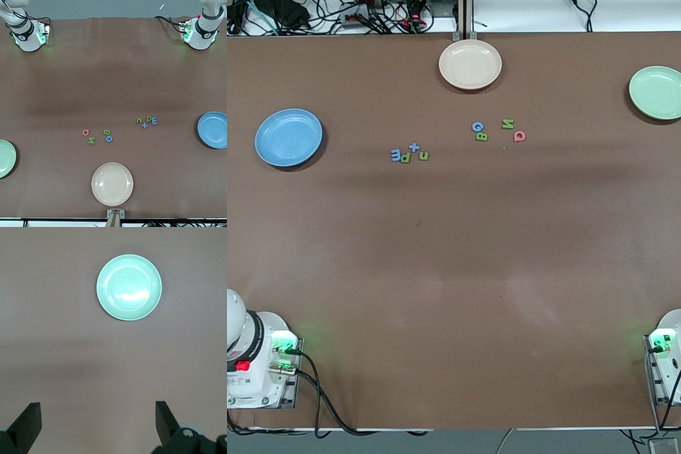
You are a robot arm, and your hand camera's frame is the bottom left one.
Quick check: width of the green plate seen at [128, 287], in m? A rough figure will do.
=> 0.20 m
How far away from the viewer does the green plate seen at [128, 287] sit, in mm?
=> 604 mm
